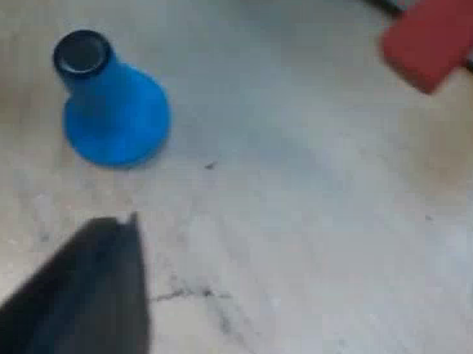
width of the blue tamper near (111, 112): 4.6 cm
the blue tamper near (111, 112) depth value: 35.0 cm
